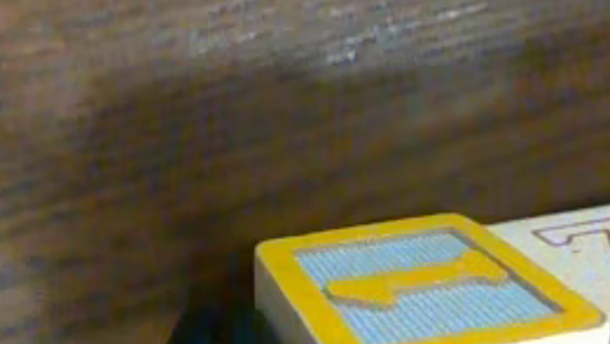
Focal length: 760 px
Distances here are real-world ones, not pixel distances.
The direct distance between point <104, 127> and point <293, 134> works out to 1in.
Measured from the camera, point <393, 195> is 4in away.
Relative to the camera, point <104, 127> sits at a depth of 3in.
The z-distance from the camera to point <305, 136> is 4in.
